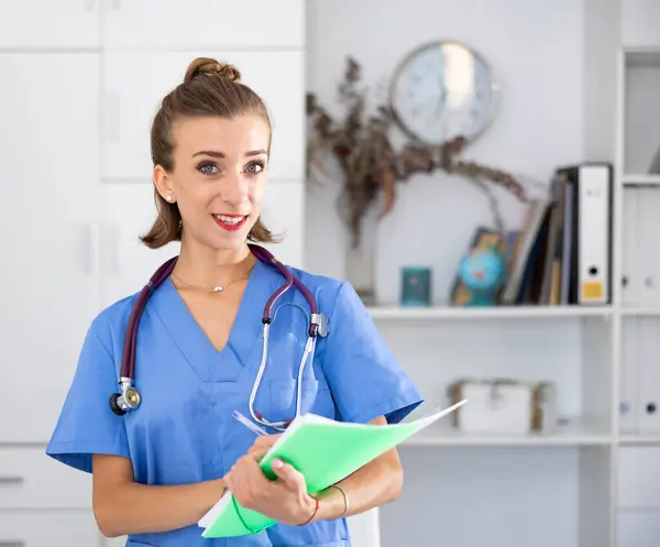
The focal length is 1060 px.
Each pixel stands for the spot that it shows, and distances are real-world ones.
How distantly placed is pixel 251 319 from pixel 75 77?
4.32ft

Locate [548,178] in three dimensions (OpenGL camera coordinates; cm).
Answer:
(64, 28, -313)

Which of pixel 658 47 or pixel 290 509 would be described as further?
pixel 658 47

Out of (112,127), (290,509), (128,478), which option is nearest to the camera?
(290,509)

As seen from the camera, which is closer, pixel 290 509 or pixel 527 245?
pixel 290 509

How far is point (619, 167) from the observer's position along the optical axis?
2.86 meters

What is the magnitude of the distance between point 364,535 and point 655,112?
1893 millimetres

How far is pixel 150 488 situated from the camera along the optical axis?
4.90ft

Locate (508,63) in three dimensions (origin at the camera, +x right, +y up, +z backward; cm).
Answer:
(53, 62, -314)

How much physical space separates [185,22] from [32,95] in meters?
0.43

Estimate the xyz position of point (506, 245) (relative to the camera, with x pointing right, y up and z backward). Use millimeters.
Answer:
(505, 79, -3039)

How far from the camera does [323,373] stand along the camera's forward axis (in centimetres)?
159

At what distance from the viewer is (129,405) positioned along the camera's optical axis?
152cm

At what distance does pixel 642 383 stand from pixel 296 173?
3.68 ft

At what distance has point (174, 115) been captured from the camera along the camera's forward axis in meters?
1.55

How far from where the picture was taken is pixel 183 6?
270cm

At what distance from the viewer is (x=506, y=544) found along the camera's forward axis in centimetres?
321

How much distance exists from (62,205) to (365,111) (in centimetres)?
94

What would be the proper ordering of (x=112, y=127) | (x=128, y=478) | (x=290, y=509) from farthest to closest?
(x=112, y=127) → (x=128, y=478) → (x=290, y=509)

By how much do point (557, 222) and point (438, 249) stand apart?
1.23 feet

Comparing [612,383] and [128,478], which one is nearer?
[128,478]

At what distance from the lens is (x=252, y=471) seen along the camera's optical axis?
1.25 m

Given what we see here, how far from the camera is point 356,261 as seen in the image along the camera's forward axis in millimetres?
3006
